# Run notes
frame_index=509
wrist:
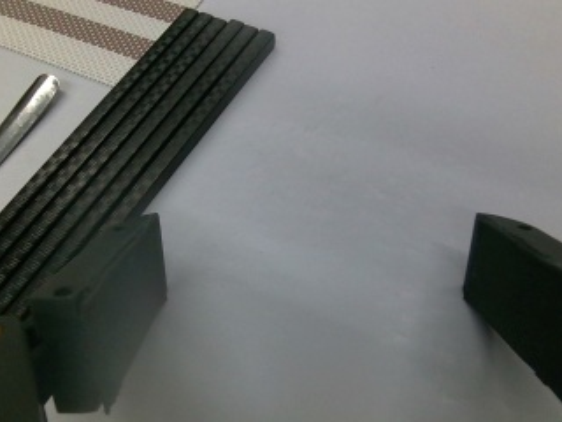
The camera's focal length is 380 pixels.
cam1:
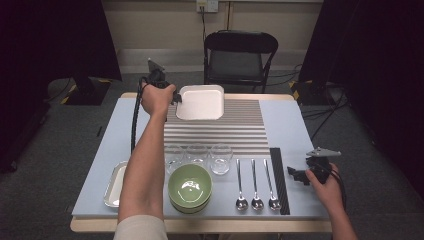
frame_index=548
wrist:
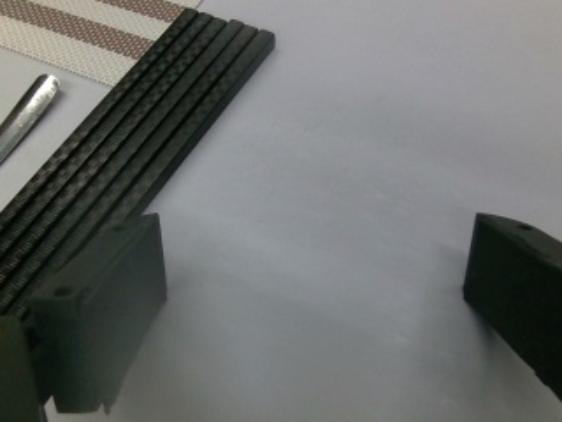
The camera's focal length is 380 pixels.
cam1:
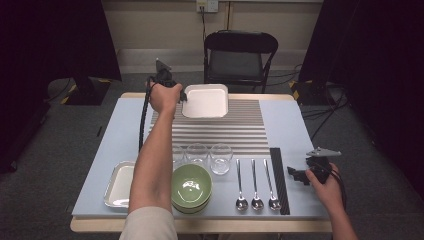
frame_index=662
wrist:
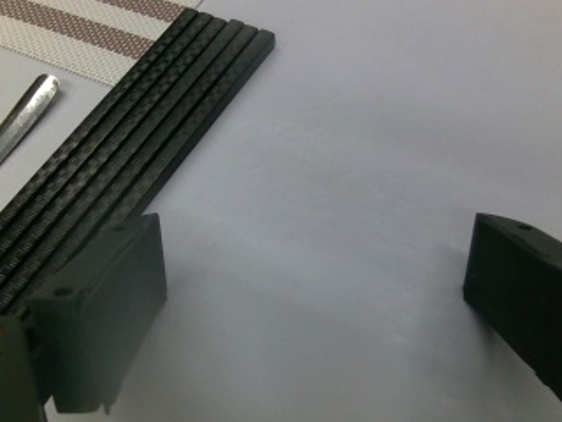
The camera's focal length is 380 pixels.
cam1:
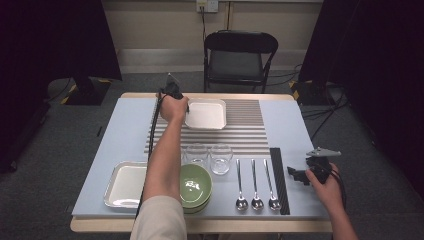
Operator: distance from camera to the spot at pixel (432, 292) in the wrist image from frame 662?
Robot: 0.100 m
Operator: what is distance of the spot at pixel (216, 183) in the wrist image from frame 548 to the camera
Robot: 0.115 m
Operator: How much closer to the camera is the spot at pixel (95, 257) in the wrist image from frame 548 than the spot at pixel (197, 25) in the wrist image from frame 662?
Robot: 0.070 m
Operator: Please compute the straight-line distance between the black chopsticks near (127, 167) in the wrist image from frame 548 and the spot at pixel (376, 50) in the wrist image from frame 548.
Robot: 0.098 m
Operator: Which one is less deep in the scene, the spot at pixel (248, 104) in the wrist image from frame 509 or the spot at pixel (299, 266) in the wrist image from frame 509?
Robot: the spot at pixel (299, 266) in the wrist image from frame 509
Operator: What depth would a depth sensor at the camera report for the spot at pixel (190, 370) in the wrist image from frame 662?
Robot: 0.091 m
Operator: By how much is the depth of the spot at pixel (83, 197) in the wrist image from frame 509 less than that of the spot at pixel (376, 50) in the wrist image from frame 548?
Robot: 0.033 m
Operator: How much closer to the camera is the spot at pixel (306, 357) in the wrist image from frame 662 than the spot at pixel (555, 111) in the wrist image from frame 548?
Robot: 0.035 m
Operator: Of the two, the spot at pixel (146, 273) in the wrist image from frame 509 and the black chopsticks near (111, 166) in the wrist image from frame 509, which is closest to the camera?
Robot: the spot at pixel (146, 273) in the wrist image from frame 509
